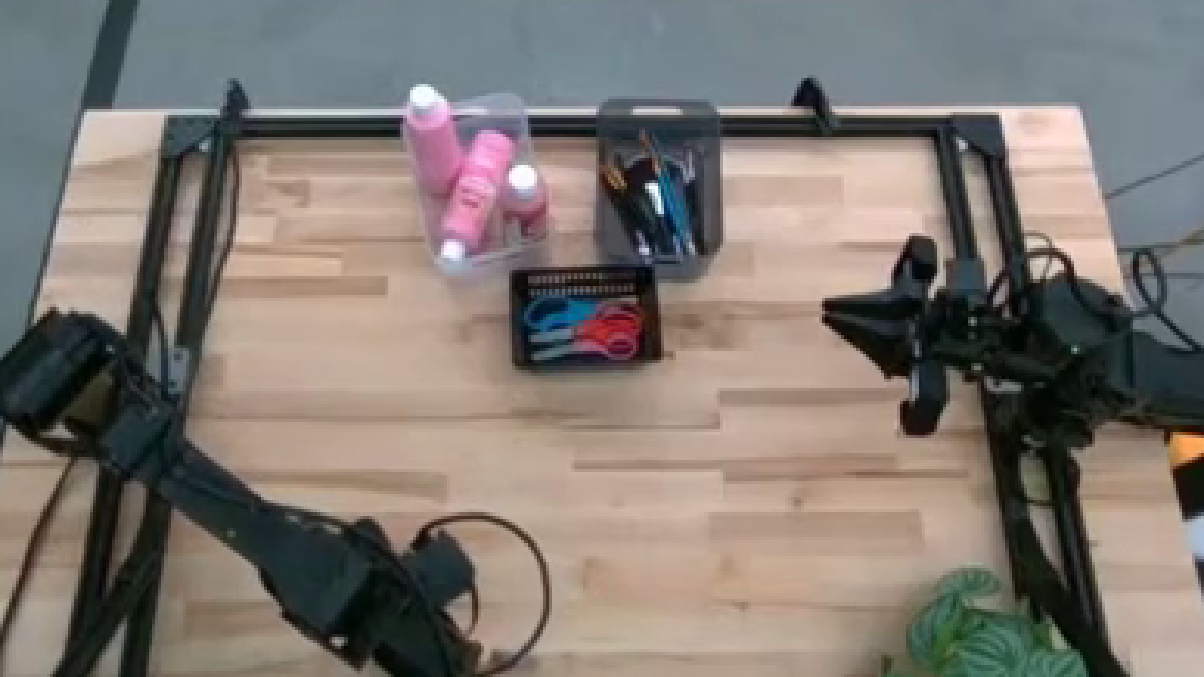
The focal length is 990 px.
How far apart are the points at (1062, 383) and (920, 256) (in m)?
0.177
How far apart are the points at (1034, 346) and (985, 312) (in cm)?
5.9
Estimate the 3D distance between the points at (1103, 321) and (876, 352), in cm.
18.0
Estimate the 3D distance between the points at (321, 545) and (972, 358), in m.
0.561
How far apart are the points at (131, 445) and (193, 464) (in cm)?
4.2
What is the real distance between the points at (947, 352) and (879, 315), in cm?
6.8
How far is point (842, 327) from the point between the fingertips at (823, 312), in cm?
2.2
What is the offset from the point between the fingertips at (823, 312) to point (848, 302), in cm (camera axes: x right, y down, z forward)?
2.2, -0.8, -0.2
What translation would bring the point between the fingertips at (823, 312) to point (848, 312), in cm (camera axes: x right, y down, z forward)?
2.4, 0.0, 0.7
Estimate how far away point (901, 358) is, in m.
0.847
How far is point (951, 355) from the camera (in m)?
0.856
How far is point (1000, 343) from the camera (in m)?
0.842
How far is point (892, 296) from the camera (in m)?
0.879
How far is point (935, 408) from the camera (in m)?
0.807
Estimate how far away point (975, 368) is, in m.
0.860
